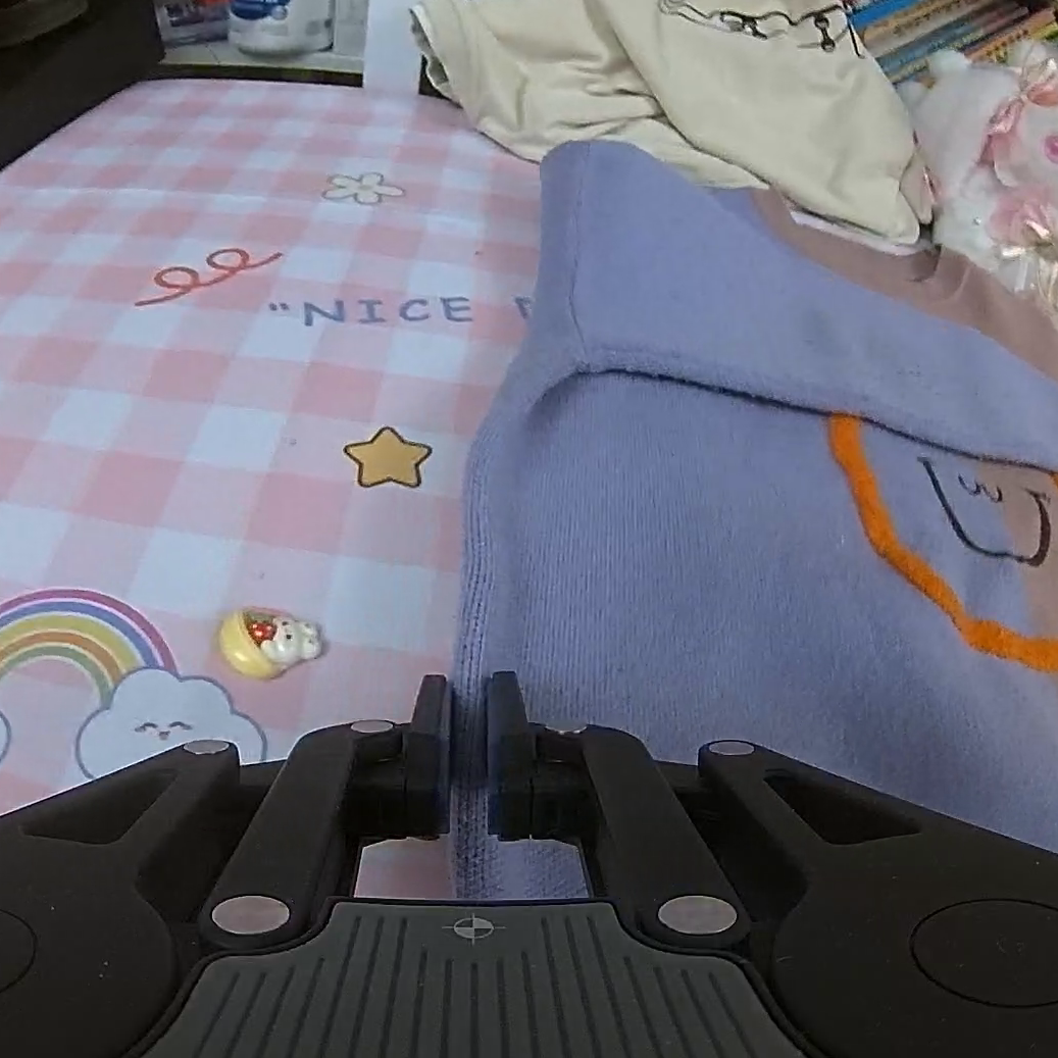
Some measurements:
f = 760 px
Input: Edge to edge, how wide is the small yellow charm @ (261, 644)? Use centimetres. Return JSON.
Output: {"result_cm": 1.6}
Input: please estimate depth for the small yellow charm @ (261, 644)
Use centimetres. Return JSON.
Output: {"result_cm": 17.0}
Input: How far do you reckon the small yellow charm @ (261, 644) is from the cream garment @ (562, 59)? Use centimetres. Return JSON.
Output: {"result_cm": 38.7}
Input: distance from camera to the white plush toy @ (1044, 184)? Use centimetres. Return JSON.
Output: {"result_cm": 35.1}
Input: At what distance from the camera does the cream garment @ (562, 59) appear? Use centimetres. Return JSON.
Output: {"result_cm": 39.6}
